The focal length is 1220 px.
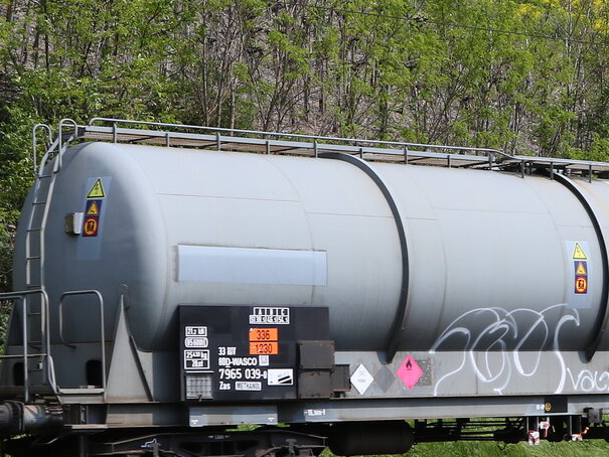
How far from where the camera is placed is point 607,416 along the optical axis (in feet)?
57.5

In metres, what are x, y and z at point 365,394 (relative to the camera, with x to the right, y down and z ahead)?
(0.72, 1.95, 14.29)

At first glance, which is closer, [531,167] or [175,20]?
[531,167]

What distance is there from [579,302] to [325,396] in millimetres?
3741

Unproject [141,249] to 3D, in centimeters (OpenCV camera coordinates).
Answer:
(-171, 22, 1303)

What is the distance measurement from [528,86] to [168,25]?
11.8m

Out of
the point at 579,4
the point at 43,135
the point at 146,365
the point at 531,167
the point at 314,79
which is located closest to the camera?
the point at 146,365

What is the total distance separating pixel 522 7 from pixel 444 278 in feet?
66.1

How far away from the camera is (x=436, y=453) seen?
19653 mm

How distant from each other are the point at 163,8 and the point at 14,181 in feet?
15.0

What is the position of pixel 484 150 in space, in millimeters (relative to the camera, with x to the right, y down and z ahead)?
(2383, -1035, 16065)

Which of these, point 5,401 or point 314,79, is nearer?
point 5,401

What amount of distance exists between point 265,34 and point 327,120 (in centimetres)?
273

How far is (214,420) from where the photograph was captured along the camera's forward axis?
13.5m

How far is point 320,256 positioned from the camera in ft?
45.6

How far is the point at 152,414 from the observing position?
13.4m

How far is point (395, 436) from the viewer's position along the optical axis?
15.1m

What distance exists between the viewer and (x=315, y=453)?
47.7 ft

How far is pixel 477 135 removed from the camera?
3039 centimetres

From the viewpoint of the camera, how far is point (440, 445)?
20.2 meters

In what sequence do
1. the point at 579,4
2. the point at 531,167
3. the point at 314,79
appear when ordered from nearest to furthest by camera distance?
the point at 531,167, the point at 314,79, the point at 579,4

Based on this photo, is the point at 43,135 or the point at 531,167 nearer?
the point at 531,167

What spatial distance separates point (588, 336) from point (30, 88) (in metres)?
11.9
